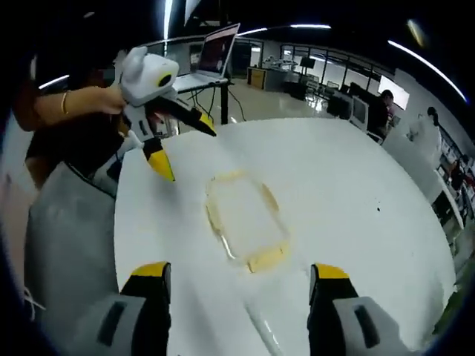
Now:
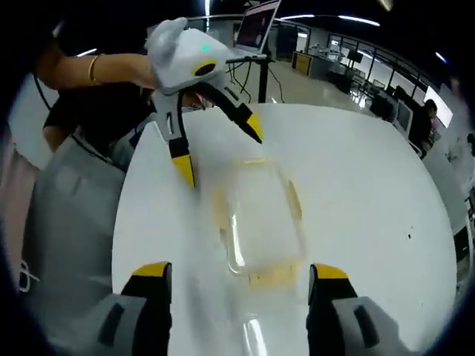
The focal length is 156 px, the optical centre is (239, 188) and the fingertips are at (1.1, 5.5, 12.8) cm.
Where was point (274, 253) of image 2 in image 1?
[263, 240]
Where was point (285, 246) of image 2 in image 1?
[271, 234]
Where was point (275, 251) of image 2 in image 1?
[263, 238]
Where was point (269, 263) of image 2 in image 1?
[260, 249]
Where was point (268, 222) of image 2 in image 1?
[251, 218]
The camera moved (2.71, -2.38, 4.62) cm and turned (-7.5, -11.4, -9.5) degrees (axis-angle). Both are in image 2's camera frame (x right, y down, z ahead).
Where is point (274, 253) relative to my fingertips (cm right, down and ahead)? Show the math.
Match in image 1: (263, 240)
Lens distortion: too large to triangulate
Depth by eye ≈ 19.3 cm
Right of the camera ≈ 4.8 cm
Down from the camera ≈ 8.7 cm
From the fingertips = (right, down, depth) - fingertips = (4.8, 8.7, 19.3) - (1.1, 5.5, 12.8) = (3.7, 3.2, 6.5) cm
Between the fingers? no
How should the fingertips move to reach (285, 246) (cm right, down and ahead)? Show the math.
Match in image 1: (271, 234)
Lens distortion: too large to triangulate
Depth by eye ≈ 19.8 cm
Right of the camera ≈ 6.3 cm
Down from the camera ≈ 7.9 cm
From the fingertips = (right, down, depth) - fingertips = (6.3, 7.9, 19.8) - (1.1, 5.5, 12.8) = (5.2, 2.4, 7.0) cm
Between the fingers? no
